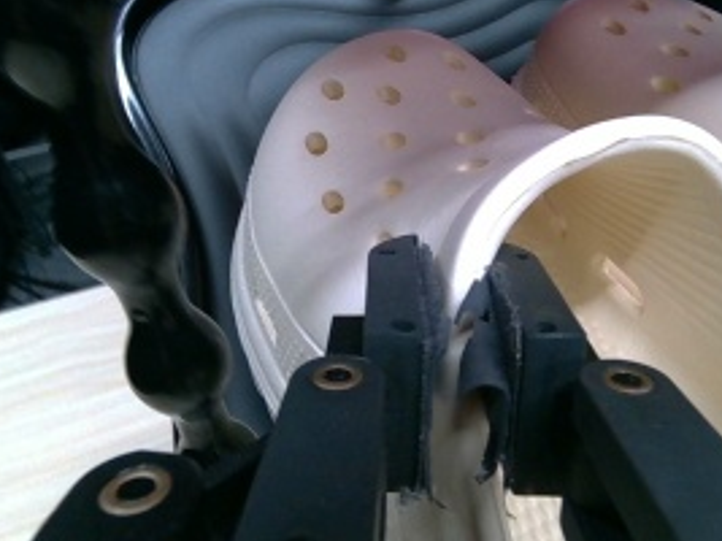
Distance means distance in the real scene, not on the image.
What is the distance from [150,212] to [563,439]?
6.3cm

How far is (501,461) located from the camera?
0.255 ft

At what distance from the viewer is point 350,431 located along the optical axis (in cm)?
6.1

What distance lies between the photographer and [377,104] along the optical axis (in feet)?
0.535

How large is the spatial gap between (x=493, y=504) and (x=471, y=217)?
4.2 cm

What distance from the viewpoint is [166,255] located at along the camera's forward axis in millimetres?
87

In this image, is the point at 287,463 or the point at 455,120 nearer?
the point at 287,463

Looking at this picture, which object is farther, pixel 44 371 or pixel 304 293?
pixel 44 371

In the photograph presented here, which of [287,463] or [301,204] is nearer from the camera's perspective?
[287,463]

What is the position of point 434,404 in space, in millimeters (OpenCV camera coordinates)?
(10, 19, 82)

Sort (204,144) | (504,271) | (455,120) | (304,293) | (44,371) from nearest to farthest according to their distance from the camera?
(504,271)
(304,293)
(455,120)
(204,144)
(44,371)

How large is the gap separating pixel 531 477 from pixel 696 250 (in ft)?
0.239

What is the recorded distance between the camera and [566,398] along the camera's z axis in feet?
0.245

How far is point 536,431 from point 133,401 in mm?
340

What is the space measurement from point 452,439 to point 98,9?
0.070 meters

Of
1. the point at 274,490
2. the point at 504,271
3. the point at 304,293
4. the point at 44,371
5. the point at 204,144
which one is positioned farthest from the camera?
the point at 44,371

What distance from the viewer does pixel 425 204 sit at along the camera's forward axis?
124mm

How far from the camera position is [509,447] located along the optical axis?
76 millimetres

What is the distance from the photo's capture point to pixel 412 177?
0.141 metres

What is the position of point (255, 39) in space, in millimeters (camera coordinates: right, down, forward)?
(-46, -102, 261)

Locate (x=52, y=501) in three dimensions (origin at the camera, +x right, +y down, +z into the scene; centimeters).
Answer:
(-16.1, 12.1, 32.0)

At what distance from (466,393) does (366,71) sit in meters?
0.118

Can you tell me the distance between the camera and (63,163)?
76mm
